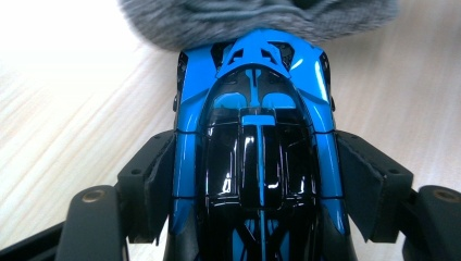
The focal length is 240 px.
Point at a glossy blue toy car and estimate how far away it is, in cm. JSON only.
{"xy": [258, 209], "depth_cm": 6.9}
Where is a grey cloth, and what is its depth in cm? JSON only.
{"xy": [182, 24], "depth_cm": 9.0}
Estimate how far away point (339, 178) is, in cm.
7.7
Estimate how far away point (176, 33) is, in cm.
9.1
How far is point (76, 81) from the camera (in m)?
0.184
